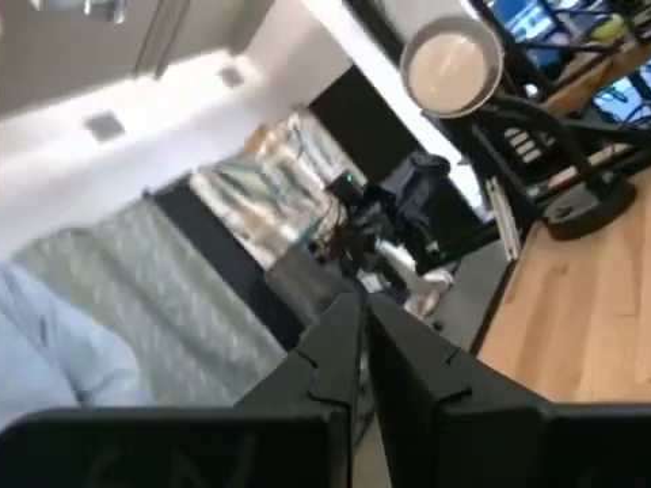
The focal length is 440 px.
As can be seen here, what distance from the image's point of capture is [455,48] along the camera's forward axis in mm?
547

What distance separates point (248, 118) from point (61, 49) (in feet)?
4.523

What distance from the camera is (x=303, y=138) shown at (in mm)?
2922

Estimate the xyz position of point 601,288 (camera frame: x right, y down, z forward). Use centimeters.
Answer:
(29.7, 4.7, 46.8)

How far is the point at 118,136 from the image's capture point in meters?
3.015

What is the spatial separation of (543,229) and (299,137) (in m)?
2.376

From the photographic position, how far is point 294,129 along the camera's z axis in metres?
2.925

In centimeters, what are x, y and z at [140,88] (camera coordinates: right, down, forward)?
(-137.1, -115.0, 325.2)

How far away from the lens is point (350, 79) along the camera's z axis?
284.6 centimetres

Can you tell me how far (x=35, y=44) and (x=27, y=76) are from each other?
0.234 meters

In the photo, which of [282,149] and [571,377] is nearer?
[571,377]

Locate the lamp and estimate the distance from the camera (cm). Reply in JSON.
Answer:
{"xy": [453, 68], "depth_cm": 55.1}

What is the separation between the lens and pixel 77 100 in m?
2.976

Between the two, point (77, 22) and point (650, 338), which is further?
point (77, 22)

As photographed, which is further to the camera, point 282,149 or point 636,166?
point 282,149

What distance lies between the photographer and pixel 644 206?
0.538 metres

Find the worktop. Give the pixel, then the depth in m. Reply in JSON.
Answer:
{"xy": [631, 298], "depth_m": 0.420}

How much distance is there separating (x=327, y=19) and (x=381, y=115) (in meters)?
0.940

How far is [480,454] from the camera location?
0.160ft
